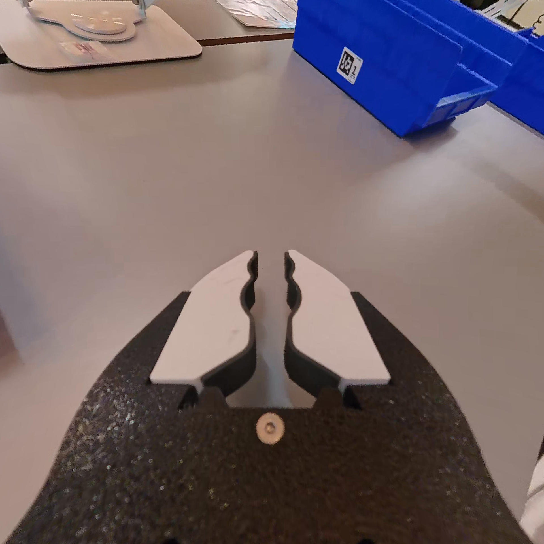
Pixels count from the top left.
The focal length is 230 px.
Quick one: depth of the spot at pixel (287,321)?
about 6.9 inches
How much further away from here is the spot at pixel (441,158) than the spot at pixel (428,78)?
about 2.3 inches
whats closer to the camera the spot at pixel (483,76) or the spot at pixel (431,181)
the spot at pixel (431,181)
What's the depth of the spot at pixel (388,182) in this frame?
about 11.1 inches
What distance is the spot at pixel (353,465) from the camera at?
about 1.7 inches
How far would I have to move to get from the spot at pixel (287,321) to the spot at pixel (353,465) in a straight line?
about 5.2 inches
